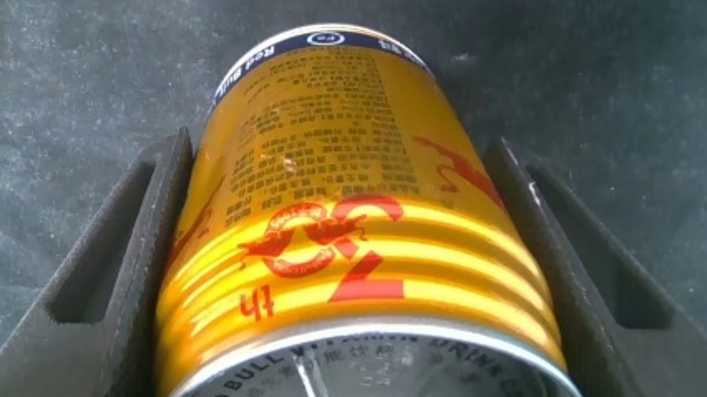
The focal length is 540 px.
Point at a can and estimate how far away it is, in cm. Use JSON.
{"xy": [360, 352], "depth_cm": 7.4}
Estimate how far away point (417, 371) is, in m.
0.077
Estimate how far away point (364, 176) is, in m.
0.085
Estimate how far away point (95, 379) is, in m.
0.073
